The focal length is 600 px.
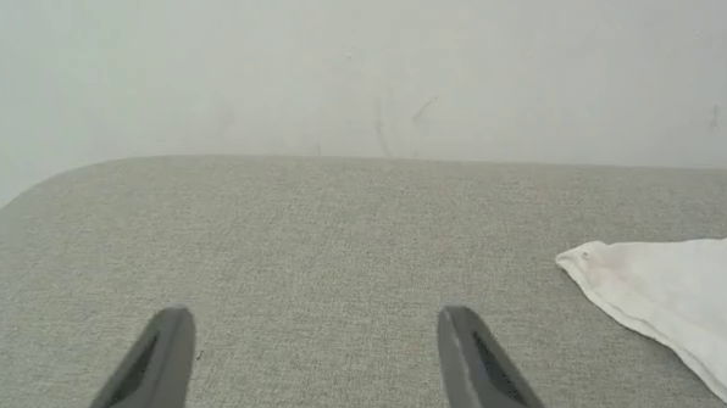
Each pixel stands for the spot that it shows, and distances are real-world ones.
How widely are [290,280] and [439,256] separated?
0.238 ft

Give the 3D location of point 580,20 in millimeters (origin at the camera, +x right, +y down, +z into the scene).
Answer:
(162, -138, 468)

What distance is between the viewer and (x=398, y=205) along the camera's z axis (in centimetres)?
34.6

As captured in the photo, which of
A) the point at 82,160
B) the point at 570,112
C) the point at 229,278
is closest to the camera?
the point at 229,278

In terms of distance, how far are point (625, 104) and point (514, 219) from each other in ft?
0.761

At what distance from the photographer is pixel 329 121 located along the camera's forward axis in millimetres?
544

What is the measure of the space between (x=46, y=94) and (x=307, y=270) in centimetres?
42.1

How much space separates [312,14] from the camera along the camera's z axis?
495 millimetres

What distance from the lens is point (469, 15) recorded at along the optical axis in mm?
478

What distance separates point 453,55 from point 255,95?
0.176 m

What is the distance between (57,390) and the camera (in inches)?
9.14

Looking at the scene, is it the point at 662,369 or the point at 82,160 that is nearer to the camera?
the point at 662,369

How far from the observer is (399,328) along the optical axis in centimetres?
24.8

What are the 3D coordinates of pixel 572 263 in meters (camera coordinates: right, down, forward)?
(0.095, 0.028, 0.278)

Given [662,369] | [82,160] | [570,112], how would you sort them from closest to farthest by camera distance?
[662,369] < [570,112] < [82,160]

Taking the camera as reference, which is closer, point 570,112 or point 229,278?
point 229,278

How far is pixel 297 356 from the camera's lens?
0.779ft

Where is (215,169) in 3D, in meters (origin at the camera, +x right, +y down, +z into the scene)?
(-0.103, -0.023, 0.417)

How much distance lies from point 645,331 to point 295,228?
0.577ft

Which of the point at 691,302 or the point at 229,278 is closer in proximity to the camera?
the point at 691,302

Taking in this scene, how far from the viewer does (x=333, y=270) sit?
289 mm

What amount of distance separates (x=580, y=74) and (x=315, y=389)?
14.55 inches

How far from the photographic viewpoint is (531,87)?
0.502 m
